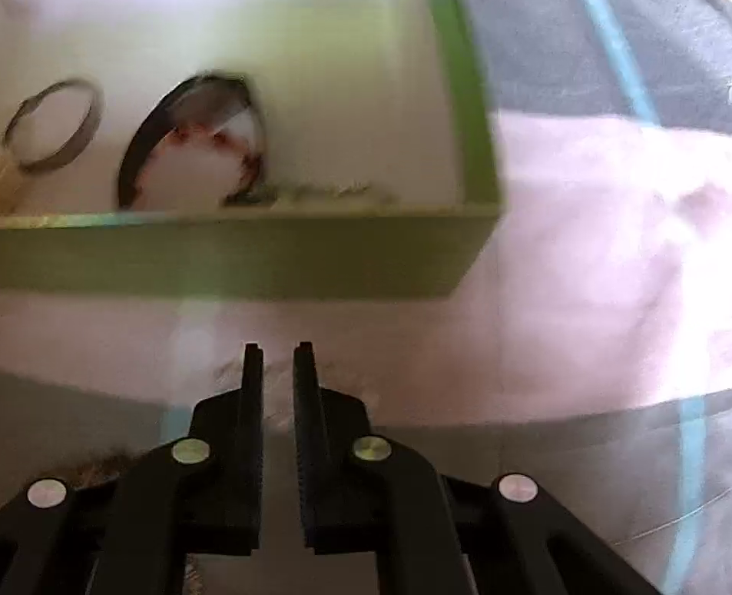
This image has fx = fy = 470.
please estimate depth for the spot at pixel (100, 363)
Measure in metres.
Approx. 0.16 m
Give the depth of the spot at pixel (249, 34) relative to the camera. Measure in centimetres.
Approx. 21 cm
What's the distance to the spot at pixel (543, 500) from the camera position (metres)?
Approx. 0.07 m
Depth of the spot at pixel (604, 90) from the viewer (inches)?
Approx. 8 in
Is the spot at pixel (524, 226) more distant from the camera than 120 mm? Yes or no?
Yes
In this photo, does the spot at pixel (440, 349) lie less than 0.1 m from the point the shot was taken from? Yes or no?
No
